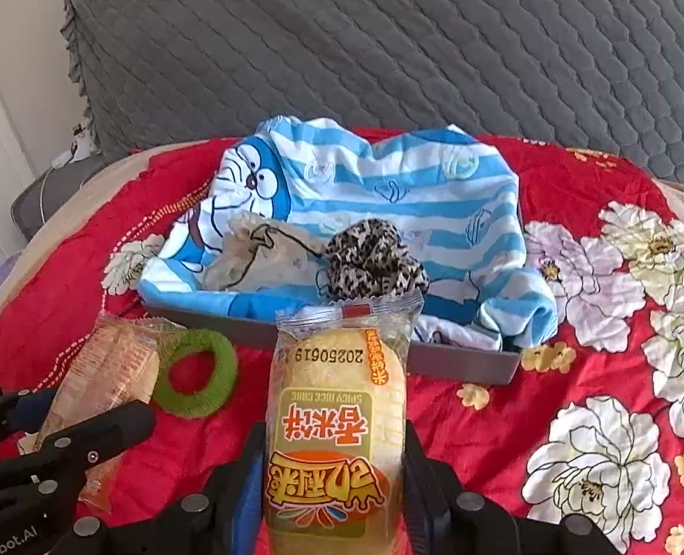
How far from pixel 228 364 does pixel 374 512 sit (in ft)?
0.656

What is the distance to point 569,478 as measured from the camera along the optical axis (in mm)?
164

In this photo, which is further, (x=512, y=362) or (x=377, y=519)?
(x=512, y=362)

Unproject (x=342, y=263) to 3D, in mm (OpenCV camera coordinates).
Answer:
(0, -11, 292)

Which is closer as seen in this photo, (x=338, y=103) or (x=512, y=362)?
(x=512, y=362)

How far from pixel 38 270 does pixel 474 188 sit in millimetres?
548

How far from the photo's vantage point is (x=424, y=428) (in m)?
0.210

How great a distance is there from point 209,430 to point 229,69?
2.009 feet

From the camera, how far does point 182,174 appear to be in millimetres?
500

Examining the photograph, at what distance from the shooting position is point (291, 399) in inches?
3.87

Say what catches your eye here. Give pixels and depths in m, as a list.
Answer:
- yellow snack packet (335, 457): 0.088 m

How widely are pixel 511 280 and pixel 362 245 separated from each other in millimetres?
124

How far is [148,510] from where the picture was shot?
0.603ft

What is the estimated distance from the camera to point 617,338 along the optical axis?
22.1 cm

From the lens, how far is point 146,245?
387 mm

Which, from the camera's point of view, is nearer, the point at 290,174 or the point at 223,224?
the point at 223,224

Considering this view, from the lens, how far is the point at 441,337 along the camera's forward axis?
0.215 m

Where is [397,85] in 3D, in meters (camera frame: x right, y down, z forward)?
(0.091, -0.320, 0.553)
